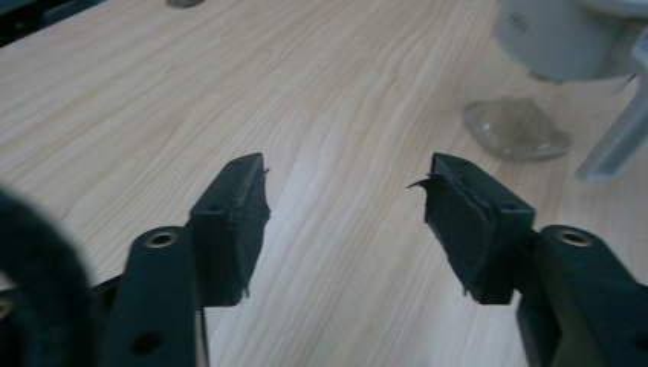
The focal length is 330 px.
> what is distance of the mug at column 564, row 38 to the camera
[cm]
17.4 cm.
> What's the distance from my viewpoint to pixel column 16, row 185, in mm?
228 mm.
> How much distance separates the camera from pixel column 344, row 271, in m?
0.189 m.
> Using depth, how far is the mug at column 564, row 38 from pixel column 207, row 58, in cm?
28.8 cm.
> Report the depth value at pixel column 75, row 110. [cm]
27.7 cm.
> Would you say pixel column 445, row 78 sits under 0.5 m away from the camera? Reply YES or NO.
YES.
